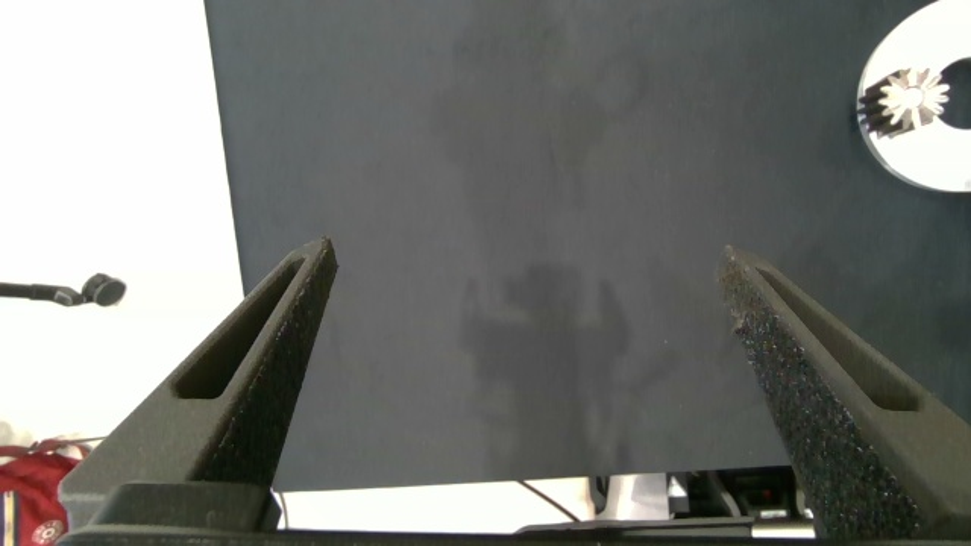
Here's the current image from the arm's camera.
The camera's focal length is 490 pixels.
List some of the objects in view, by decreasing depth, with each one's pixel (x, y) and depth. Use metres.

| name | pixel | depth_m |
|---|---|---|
| white ring | [936, 155] | 0.363 |
| small beige gear | [911, 99] | 0.348 |

